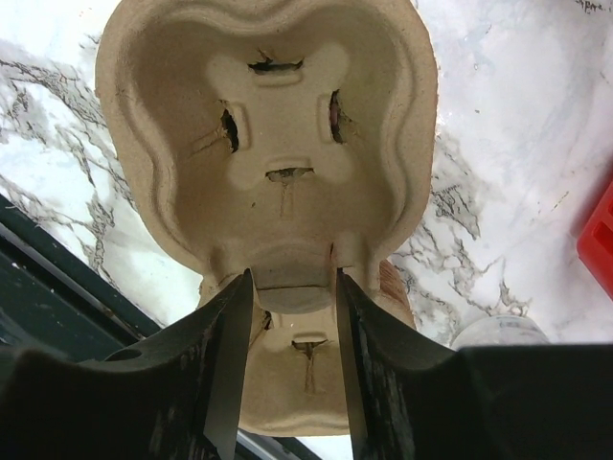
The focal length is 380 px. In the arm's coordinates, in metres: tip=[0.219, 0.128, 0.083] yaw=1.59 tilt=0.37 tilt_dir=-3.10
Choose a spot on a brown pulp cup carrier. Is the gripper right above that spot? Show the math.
Brown pulp cup carrier: pixel (271, 122)
Going straight down, the gripper lands at: (293, 281)
Gap right in the image ~ -0.009 m
Gap up in the image ~ 0.055 m
Image right, in the arm's axes = (cos(yaw), sin(yaw)) = (cos(1.59), sin(1.59)) = (-0.019, 1.000)
Image up, in the arm's axes = (-sin(yaw), cos(yaw)) = (-1.000, -0.019)
Move = gap right * image right + gap up * image up = -0.009 * (-0.019, 1.000) + 0.055 * (-1.000, -0.019) = (-0.055, -0.010) m
Goal = tip + move = (0.219, 0.128) + (-0.055, -0.010) = (0.164, 0.118) m
Distance to move = sqrt((-0.055)**2 + (-0.010)**2) = 0.056 m
Lined up (within 0.02 m)? 0.056 >= 0.02, so no
